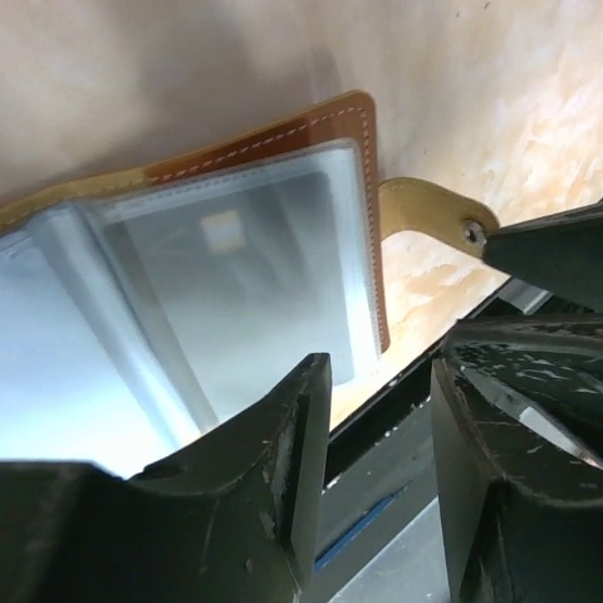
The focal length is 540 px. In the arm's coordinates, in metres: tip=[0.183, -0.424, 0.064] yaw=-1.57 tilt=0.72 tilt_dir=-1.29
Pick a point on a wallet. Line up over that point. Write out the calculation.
Wallet: pixel (77, 329)
Spot straight below the gripper: (320, 322)
Gap right in the picture ≈ -0.060 m
Gap up in the picture ≈ 0.022 m
Picture right, in the arm's axes = (cos(yaw), sin(yaw)) = (cos(-1.57), sin(-1.57)) = (0.001, -1.000)
Picture up, in the arm's axes = (-sin(yaw), cos(yaw)) = (1.000, 0.001)
Move = gap right × picture right + gap up × picture up = -0.060 × (0.001, -1.000) + 0.022 × (1.000, 0.001) = (0.022, 0.060) m
Target = tip + move = (0.183, -0.424) + (0.022, 0.060) = (0.205, -0.364) m
Distance to move = √(0.022² + 0.060²) = 0.064 m
Lined up to begin with (within 0.02 m)? 0.064 ≥ 0.02, so no
